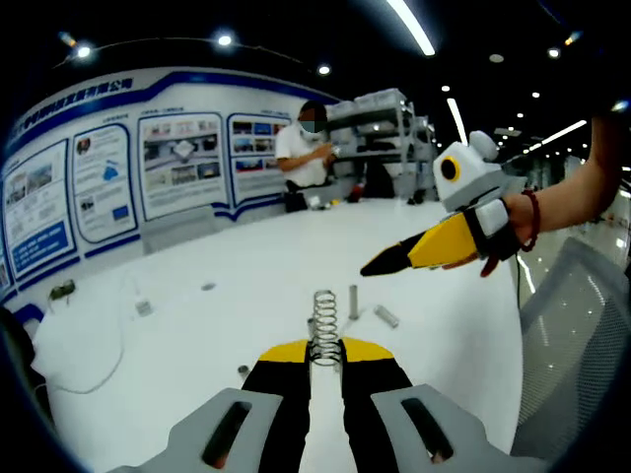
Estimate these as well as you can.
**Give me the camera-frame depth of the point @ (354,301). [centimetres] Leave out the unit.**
29.9

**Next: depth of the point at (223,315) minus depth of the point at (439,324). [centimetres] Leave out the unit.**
7.2

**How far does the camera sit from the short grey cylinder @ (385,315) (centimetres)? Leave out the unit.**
29.5

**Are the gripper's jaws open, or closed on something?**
Closed on something

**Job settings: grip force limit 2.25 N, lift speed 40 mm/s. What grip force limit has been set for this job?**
2.25 N

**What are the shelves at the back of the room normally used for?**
Storing things

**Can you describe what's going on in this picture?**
A gripper with yellow and black fingers holds a coiled item over a white table with small parts on it, while a hand on the right holds another yellow and black device and a person stands near shelves in the background.

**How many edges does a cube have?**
12

